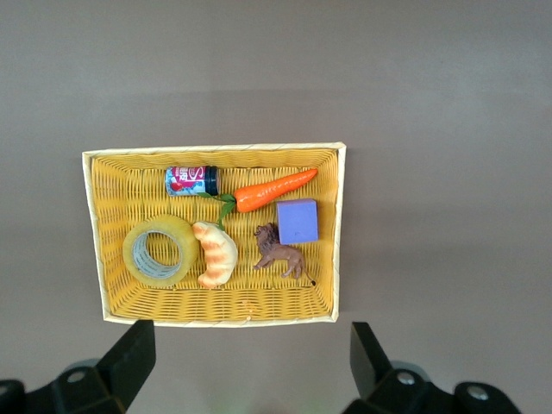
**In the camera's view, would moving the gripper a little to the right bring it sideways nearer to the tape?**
no

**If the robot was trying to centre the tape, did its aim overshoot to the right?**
yes

